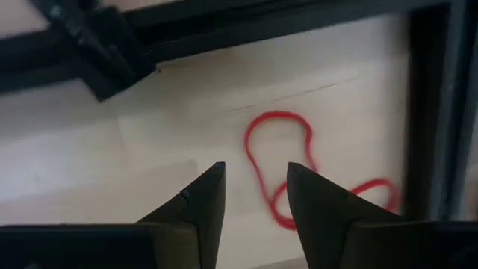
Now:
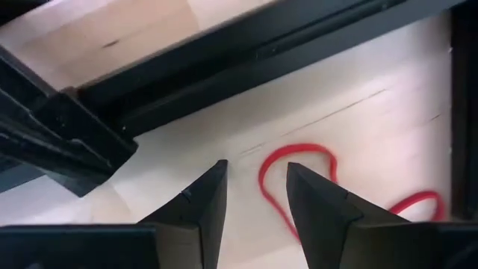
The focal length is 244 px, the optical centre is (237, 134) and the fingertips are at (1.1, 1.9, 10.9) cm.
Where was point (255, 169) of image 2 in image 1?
[242, 128]
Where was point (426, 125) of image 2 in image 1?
[388, 117]
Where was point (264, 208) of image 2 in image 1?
[244, 168]
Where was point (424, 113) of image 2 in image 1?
[385, 107]
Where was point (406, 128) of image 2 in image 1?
[371, 116]
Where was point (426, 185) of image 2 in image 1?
[384, 172]
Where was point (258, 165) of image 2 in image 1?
[246, 125]
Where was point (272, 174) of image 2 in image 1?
[255, 135]
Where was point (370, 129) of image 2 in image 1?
[341, 110]
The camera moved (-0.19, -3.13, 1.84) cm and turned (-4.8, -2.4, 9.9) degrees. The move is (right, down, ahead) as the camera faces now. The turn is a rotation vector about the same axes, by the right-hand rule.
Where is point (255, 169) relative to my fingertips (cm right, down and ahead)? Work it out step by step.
Match in image 1: (242, 128)
Lens distortion: small
Corrected for the turn = (242, 128) rotated by (4.8, 2.4, -9.9) degrees = (249, 106)
Parallax in y = 106 - 169 = -63 px
Pixels from centre = 106 - 134 = -28 px
Depth = (focal length * move down - pixels from centre * move ahead) / parallax = (244 * (-3.13) - (-28) * 1.84) / (-63) = (-763.72 - (-51.52)) / (-63) = -712.2 / (-63) = 11.3 cm
Right of the camera = (x - centre x) * depth / focal length = (255 - 237) * 11.3 / 244 = 0.8 cm
Down from the camera = (y - centre y) * depth / focal length = (169 - 134) * 11.3 / 244 = 1.6 cm
Offset = (right, down, depth) - fingertips = (0.8, 1.6, 11.3) - (1.1, 1.9, 10.9) = (-0.3, -0.3, 0.4) cm
Between the fingers? yes
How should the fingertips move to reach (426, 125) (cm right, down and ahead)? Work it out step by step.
Match in image 1: (388, 117)
Lens distortion: small
Corrected for the turn = (388, 117) rotated by (4.8, 2.4, -9.9) degrees = (398, 68)
Parallax in y = 68 - 125 = -57 px
Pixels from centre = 68 - 134 = -66 px
Depth = (focal length * move down - pixels from centre * move ahead) / parallax = (244 * (-3.13) - (-66) * 1.84) / (-57) = (-763.72 - (-121.44)) / (-57) = -642.28 / (-57) = 11.3 cm
Right of the camera = (x - centre x) * depth / focal length = (426 - 237) * 11.3 / 244 = 8.8 cm
Down from the camera = (y - centre y) * depth / focal length = (125 - 134) * 11.3 / 244 = -0.4 cm
Offset = (right, down, depth) - fingertips = (8.8, -0.4, 11.3) - (1.1, 1.9, 10.9) = (7.7, -2.3, 0.4) cm
Between the fingers? no
